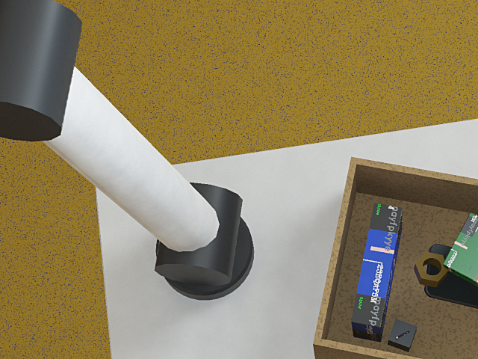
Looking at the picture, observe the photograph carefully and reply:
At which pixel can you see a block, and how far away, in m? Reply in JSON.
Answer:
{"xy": [403, 339], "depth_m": 1.692}

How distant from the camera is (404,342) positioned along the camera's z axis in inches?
66.56

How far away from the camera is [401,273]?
175.4 cm

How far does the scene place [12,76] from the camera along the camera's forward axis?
3.849 feet

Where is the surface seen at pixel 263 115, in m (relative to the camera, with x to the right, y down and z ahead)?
(0.051, -0.135, 2.657)

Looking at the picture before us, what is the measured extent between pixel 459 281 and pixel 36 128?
694 millimetres

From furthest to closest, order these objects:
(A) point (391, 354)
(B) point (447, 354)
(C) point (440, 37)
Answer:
(C) point (440, 37) > (B) point (447, 354) > (A) point (391, 354)

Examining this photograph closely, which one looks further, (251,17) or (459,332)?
(251,17)

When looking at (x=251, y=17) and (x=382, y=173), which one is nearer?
(x=382, y=173)

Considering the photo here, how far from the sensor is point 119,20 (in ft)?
9.06

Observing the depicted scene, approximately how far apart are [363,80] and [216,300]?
1.02 meters

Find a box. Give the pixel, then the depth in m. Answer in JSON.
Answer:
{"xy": [377, 272], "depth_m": 1.664}

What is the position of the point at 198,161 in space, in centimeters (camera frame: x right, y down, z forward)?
(-5.9, -2.6, 183.8)

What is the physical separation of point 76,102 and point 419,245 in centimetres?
67.2

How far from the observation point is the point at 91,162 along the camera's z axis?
1.36 meters

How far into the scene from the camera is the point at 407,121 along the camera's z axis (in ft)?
8.61

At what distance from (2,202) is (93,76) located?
33.4cm

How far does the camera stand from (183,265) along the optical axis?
1.64 meters

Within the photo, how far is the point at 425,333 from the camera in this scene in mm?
1723
